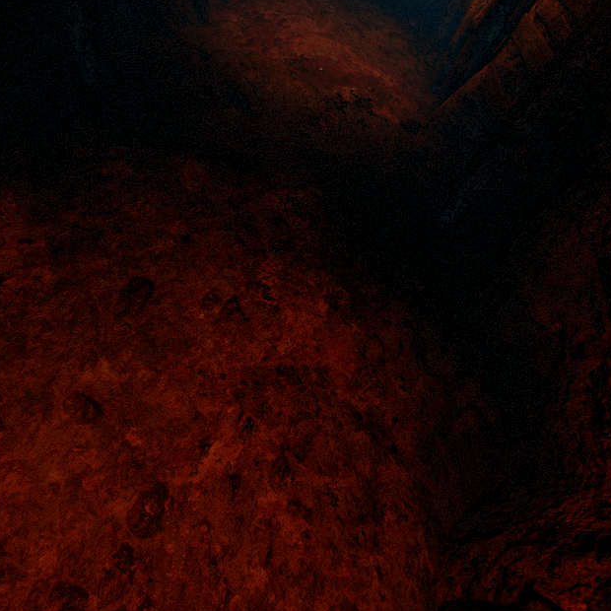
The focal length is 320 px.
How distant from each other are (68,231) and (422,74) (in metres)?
7.11

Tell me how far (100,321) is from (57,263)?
586 millimetres

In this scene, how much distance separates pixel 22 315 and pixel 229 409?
1.51m

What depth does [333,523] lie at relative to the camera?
191cm

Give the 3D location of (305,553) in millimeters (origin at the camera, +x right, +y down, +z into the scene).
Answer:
(3, 1438, 1822)

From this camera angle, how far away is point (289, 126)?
4112 mm

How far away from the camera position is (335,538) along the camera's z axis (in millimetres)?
1885

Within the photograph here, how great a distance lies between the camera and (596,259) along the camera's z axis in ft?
7.63

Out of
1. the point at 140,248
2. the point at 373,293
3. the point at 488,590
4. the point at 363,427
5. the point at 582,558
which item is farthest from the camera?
the point at 373,293

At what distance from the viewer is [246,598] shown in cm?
166

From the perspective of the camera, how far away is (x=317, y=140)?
418 cm

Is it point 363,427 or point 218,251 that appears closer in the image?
point 363,427

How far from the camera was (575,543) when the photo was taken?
159cm

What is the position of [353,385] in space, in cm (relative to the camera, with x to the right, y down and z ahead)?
(36, 61, 240)

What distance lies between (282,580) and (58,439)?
1487mm

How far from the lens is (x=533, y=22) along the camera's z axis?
3716 millimetres

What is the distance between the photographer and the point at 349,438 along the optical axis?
7.41 ft

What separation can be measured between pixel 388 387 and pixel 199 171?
2526 millimetres

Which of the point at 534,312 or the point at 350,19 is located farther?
the point at 350,19

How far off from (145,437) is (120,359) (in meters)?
0.54

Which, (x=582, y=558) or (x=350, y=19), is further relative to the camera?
(x=350, y=19)

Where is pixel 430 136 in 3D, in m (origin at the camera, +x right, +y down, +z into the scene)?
(1.91, -2.58, 4.82)

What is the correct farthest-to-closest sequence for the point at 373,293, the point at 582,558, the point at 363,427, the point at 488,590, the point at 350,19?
the point at 350,19 → the point at 373,293 → the point at 363,427 → the point at 488,590 → the point at 582,558
